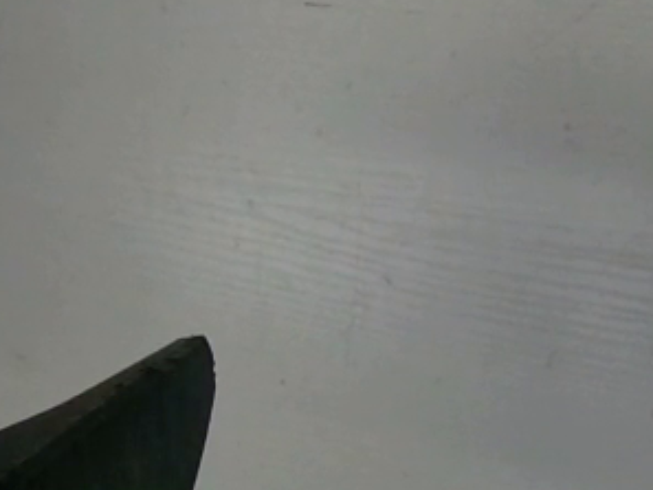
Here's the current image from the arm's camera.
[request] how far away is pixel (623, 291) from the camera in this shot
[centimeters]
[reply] Its depth is about 27.0 cm.
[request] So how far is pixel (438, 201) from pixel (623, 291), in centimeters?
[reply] Straight line: 6.9 cm.
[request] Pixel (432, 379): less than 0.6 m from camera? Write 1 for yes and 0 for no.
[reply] 1
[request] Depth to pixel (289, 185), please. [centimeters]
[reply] 31.8 cm, roughly.
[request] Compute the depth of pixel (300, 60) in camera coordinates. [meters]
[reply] Somewhere near 0.304 m.
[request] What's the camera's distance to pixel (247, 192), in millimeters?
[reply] Maybe 327 mm.
